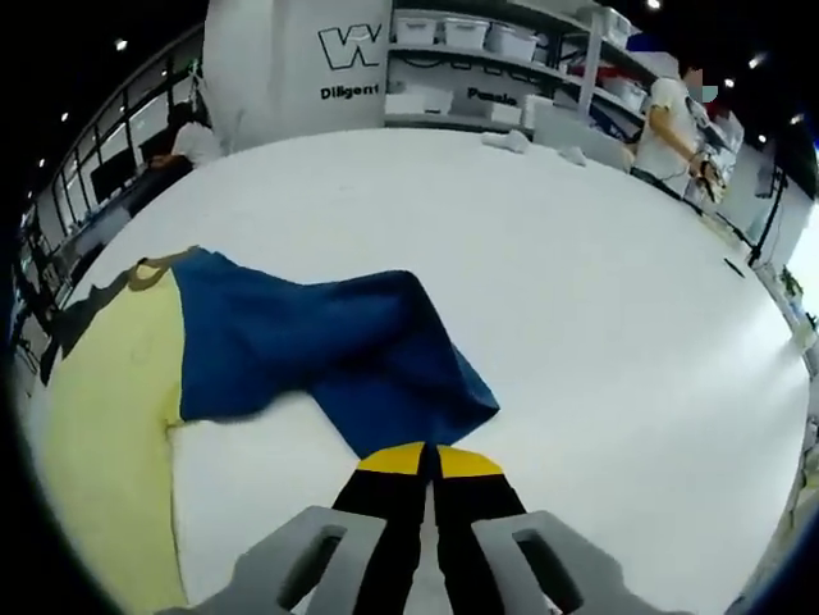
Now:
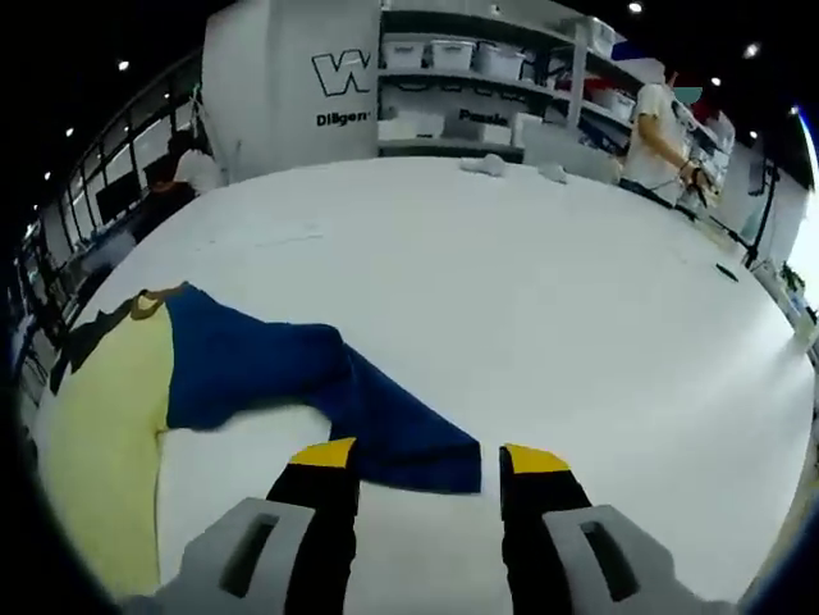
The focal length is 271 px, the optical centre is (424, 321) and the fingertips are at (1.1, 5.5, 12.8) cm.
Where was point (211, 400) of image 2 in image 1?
[232, 384]
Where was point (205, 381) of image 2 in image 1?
[224, 361]
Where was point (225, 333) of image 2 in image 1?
[248, 301]
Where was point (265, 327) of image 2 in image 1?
[301, 290]
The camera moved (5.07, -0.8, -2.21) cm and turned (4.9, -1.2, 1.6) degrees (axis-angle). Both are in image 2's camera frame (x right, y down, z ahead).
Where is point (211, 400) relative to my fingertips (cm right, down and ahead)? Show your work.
In image 1: (232, 384)
Lens distortion: too large to triangulate
Depth by eye ≈ 14.4 cm
Right of the camera ≈ -15.3 cm
Down from the camera ≈ 5.6 cm
Offset = (right, down, depth) − fingertips = (-15.3, 5.6, 14.4) − (1.1, 5.5, 12.8) = (-16.4, 0.1, 1.6) cm
If I closed now, would that point be between the fingertips? no
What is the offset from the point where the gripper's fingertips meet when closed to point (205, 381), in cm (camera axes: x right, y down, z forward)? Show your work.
In image 1: (224, 361)
Lens distortion: too large to triangulate
Depth by eye ≈ 15.0 cm
Right of the camera ≈ -16.4 cm
Down from the camera ≈ 4.4 cm
Offset = (right, down, depth) − fingertips = (-16.4, 4.4, 15.0) − (1.1, 5.5, 12.8) = (-17.5, -1.1, 2.2) cm
If I closed now, would that point be between the fingertips? no
